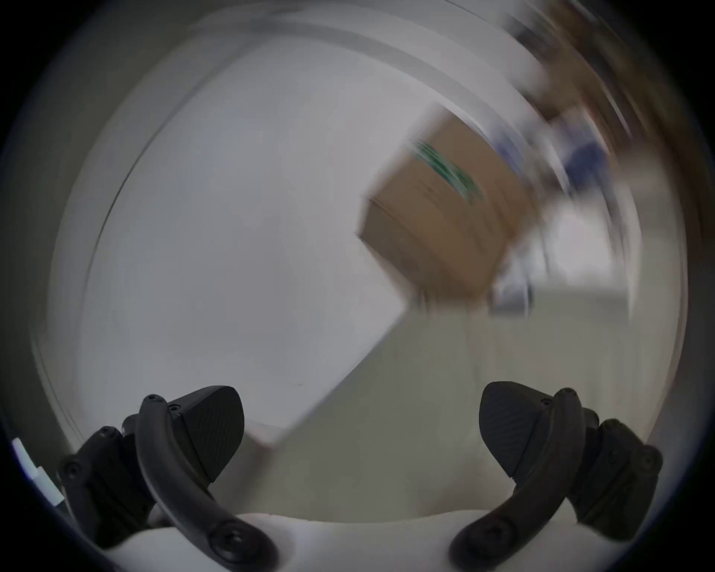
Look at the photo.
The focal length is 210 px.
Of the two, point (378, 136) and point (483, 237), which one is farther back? point (378, 136)
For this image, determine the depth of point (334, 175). 46.0 in
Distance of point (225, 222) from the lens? 45.4 in
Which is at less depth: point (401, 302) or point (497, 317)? point (497, 317)
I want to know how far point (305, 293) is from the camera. 47.6 in
